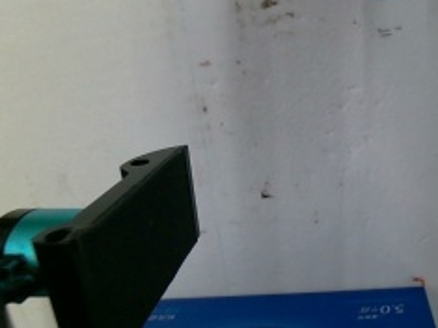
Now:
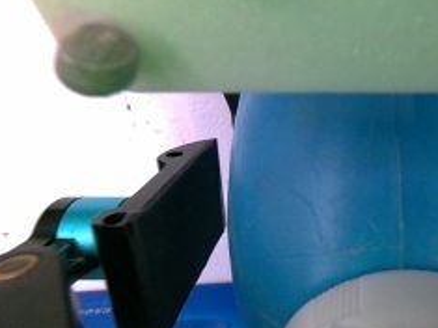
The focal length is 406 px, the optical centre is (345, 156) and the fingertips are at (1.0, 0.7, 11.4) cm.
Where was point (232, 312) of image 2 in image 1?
[299, 320]
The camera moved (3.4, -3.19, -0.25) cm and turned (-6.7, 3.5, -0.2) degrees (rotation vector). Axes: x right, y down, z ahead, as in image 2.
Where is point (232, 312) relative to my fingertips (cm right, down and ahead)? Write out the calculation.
In image 1: (299, 320)
Lens distortion: small
Without the rotation = (299, 320) rotated by (6.7, -3.5, 0.2) degrees = (275, 268)
Disparity in y = 268 − 312 = -44 px
Pixels from centre = 268 − 156 = 112 px
Depth = (focal length × move down − pixels from centre × move ahead) ÷ disparity = (406 × (-3.19) − 112 × (-0.25)) ÷ (-44) = (-1295.14 − (-28)) ÷ (-44) = -1267.14 ÷ (-44) = 28.8 cm
Right of the camera = (x − centre x) × depth ÷ focal length = (232 − 345) × 28.8 ÷ 406 = -8.0 cm
Down from the camera = (y − centre y) × depth ÷ focal length = (312 − 156) × 28.8 ÷ 406 = 11.1 cm
From the fingertips = (right, down, depth) − fingertips = (-8.0, 11.1, 28.8) − (1.0, 0.7, 11.4) = (-9.0, 10.4, 17.4) cm
Is that point where the fingertips would close? no
